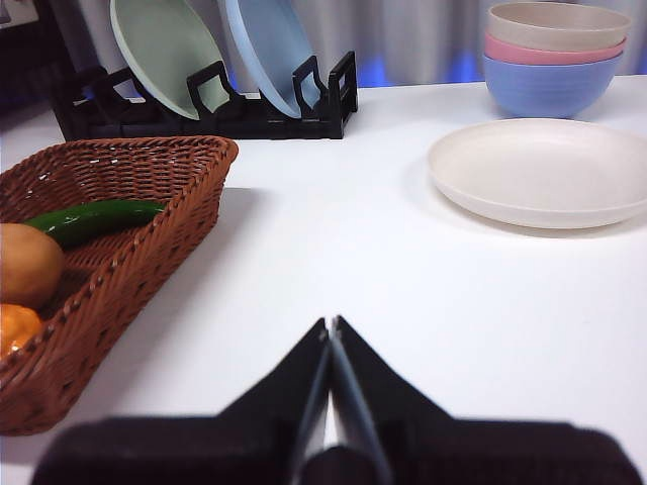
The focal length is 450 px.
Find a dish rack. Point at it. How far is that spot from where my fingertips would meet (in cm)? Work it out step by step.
Where the fingertips would meet: pixel (335, 350), depth ≈ 12.3 cm
Dish rack: pixel (91, 110), depth ≈ 67.1 cm
Ahead = object depth - fingertip depth = 67.1 - 12.3 = 54.8 cm
Right of the fingertips ≈ -35.3 cm
Down from the fingertips ≈ -22.1 cm
Distance = √(ahead² + right² + down²) = √(54.8² + (-35.3)² + (-22.1)²) = 68.8 cm
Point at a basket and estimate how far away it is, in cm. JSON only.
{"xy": [113, 273], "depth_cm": 25.2}
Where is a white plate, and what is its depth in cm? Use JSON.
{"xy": [553, 174], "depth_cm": 43.2}
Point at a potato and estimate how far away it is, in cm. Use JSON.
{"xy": [32, 258], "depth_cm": 27.9}
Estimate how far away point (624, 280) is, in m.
0.302
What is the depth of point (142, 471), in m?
0.053
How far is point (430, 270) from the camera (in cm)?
33.4
